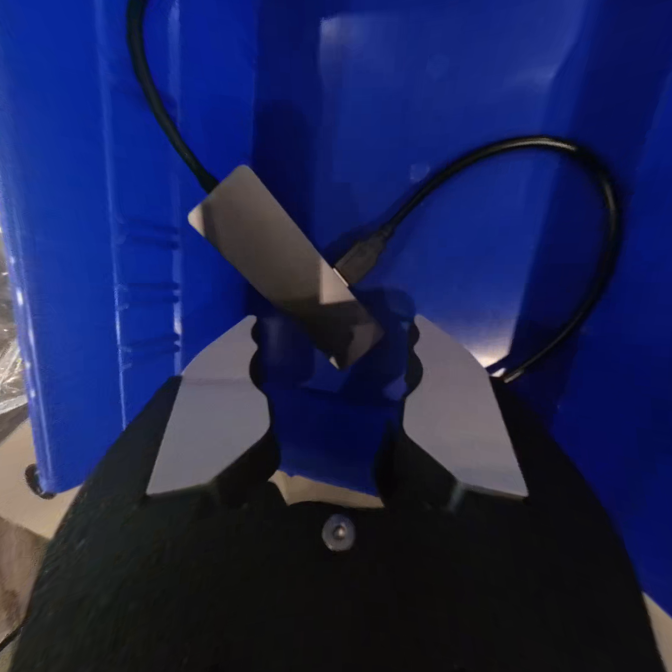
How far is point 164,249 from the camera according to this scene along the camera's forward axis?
117 millimetres

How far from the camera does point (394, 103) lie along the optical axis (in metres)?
0.14

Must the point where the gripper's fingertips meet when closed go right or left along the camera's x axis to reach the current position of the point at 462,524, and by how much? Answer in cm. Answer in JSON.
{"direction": "right", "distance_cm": 2.2}

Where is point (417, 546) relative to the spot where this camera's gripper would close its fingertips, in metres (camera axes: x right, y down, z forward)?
(0.013, 0.045, -0.096)

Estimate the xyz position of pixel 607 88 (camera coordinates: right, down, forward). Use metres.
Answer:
(0.116, -0.106, 0.120)

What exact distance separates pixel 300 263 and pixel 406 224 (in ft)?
0.21

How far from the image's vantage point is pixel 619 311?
0.400 ft

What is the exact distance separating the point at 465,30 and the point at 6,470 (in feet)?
1.51

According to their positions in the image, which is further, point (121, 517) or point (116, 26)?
point (116, 26)

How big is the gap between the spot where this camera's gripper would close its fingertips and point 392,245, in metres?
0.05

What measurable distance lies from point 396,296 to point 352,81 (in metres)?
0.11

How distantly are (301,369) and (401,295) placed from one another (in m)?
0.08

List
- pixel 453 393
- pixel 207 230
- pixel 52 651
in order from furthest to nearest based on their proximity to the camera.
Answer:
pixel 207 230 → pixel 453 393 → pixel 52 651

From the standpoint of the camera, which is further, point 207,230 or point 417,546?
point 207,230

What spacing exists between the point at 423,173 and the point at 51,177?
0.14 m

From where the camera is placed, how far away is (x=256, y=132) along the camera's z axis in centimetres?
15.5

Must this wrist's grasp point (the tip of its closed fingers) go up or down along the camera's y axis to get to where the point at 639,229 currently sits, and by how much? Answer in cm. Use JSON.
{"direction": "up", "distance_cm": 3.6}

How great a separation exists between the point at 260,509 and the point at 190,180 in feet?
0.43

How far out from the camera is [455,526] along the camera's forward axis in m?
0.05

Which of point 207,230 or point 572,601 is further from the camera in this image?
point 207,230

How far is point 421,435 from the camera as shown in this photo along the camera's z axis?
0.234 feet

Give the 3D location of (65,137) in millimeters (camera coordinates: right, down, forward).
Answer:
(-77, -56, 80)

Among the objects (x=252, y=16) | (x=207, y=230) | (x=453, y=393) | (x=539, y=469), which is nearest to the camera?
(x=539, y=469)

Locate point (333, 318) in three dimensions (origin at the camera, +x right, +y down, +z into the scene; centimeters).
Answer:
(-0.1, -0.8, 13.6)

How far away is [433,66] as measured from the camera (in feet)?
0.43

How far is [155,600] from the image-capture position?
0.04 meters

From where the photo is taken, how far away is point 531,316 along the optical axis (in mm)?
146
